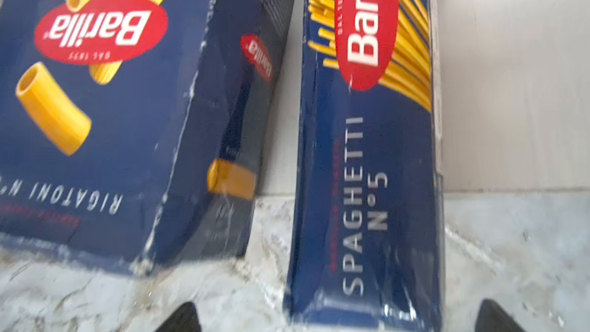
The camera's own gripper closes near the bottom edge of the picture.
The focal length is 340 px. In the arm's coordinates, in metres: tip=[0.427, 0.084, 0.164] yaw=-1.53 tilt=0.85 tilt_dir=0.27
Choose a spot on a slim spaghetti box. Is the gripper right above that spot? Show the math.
Slim spaghetti box: at (367, 118)
Spot straight below the gripper: (368, 302)
Offset right in the image: about 0.002 m
Offset up in the image: about 0.071 m
Image right, in the arm's axes = (cos(yaw), sin(yaw)) = (cos(-1.53), sin(-1.53)) = (0.041, -0.999)
Image up, in the arm's axes = (-sin(yaw), cos(yaw)) = (0.999, 0.041)
Move = offset right * image right + offset up * image up = 0.002 * (0.041, -0.999) + 0.071 * (0.999, 0.041) = (0.071, 0.001) m
Goal = tip + move = (0.427, 0.084) + (0.071, 0.001) = (0.498, 0.085) m
Distance to move = sqrt(0.071^2 + 0.001^2) = 0.071 m
Lined up (within 0.02 m)? 0.071 >= 0.02, so no
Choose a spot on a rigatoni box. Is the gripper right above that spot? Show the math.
Rigatoni box: at (110, 74)
Spot straight below the gripper: (368, 302)
Offset right in the image: about -0.114 m
Offset up in the image: about 0.091 m
Image right, in the arm's axes = (cos(yaw), sin(yaw)) = (cos(-1.53), sin(-1.53)) = (0.041, -0.999)
Image up, in the arm's axes = (-sin(yaw), cos(yaw)) = (0.999, 0.041)
Move = offset right * image right + offset up * image up = -0.114 * (0.041, -0.999) + 0.091 * (0.999, 0.041) = (0.086, 0.118) m
Goal = tip + move = (0.427, 0.084) + (0.086, 0.118) = (0.513, 0.202) m
Distance to move = sqrt(0.086^2 + 0.118^2) = 0.146 m
Lined up (within 0.02 m)? 0.146 >= 0.02, so no
